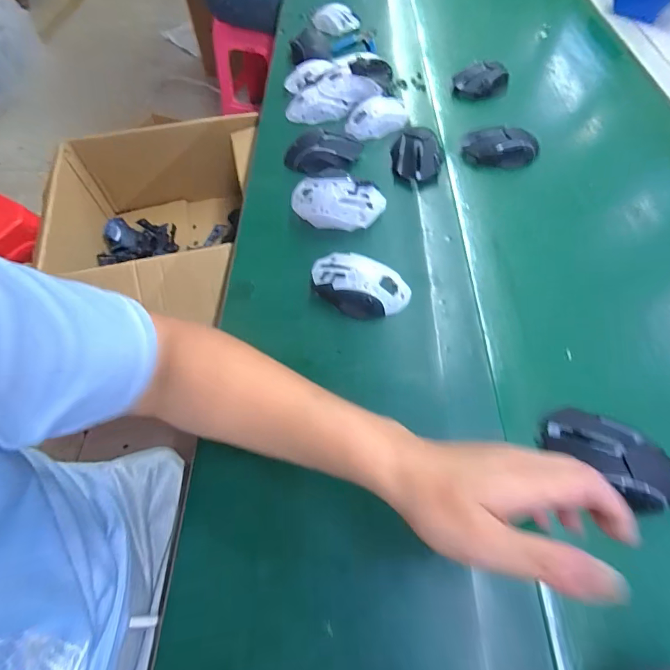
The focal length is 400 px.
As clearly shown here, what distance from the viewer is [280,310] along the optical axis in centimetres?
46.4

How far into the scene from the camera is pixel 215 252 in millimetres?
609

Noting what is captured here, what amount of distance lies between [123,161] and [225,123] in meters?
0.234

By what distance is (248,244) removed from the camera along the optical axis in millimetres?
527

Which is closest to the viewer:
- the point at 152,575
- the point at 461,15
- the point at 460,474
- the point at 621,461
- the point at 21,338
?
the point at 21,338

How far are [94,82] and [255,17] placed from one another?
44.91 inches

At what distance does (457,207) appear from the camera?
0.540 meters

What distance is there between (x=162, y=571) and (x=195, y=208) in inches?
30.07

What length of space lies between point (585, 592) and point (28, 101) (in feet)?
7.713

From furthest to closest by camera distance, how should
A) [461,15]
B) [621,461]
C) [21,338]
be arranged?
1. [461,15]
2. [621,461]
3. [21,338]

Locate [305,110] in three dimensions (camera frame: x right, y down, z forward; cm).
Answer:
(-4.8, -36.9, 61.3)

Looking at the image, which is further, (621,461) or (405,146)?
(405,146)

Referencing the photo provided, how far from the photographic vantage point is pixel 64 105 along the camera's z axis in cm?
171.0

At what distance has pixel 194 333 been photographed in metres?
0.335

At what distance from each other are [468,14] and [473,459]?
111.9 centimetres

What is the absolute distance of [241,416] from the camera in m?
0.316

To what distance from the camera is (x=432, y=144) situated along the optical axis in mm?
547

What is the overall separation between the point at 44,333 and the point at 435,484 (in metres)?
0.252

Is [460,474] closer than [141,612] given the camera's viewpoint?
Yes

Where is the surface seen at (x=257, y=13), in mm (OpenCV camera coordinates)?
(-238, -995, 1126)

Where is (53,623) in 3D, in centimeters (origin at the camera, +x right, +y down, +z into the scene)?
(-18.7, 18.9, 28.6)

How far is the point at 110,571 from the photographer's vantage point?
1.187 feet

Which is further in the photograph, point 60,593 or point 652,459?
point 652,459
